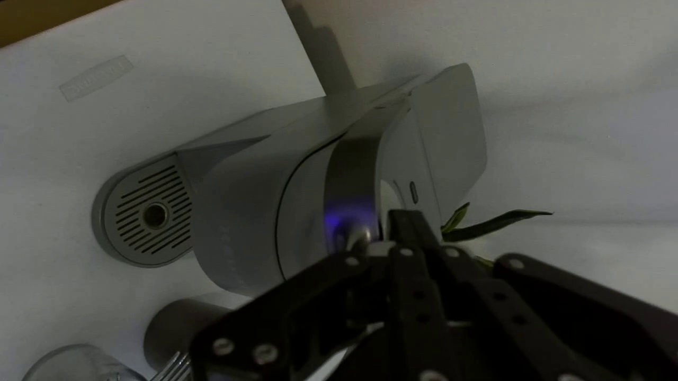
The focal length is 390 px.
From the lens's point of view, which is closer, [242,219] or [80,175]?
[242,219]

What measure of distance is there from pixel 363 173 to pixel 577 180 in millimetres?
665

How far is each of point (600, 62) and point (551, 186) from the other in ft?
0.779

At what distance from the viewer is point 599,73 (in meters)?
0.588

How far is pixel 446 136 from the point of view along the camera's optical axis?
32.3 centimetres

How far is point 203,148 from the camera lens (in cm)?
39.3

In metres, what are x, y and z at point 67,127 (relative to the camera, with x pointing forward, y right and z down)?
(0.371, -0.261, -0.062)

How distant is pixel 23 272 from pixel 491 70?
69.4 centimetres

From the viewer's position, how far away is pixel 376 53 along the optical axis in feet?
2.550

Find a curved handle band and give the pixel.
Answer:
[351, 174]

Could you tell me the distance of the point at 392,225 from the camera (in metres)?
0.157

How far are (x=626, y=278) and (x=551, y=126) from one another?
13.75 inches

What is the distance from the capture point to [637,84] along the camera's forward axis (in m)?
0.570

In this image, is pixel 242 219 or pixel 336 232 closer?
pixel 336 232

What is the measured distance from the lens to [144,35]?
427mm

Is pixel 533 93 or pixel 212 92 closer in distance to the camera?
pixel 212 92

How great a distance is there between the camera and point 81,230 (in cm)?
38.0

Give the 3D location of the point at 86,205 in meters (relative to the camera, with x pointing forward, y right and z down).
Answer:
(0.383, -0.250, 0.013)
